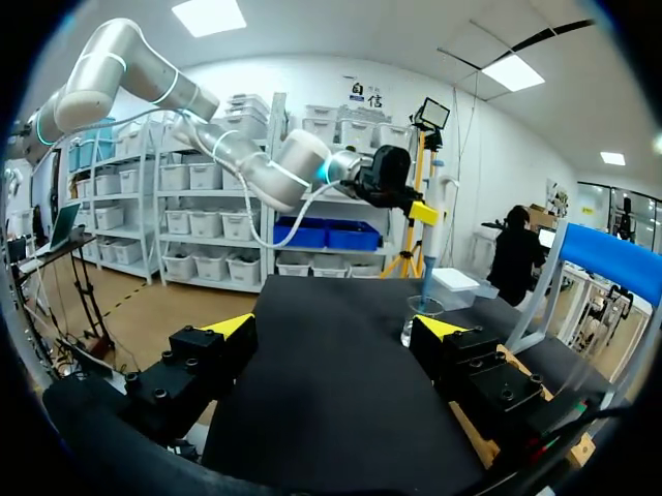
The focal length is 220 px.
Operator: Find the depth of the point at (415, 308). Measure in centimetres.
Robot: 33 cm
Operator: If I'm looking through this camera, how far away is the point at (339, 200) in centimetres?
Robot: 169 cm
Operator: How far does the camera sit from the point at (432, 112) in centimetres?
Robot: 137 cm
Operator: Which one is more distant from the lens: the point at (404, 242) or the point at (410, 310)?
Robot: the point at (404, 242)
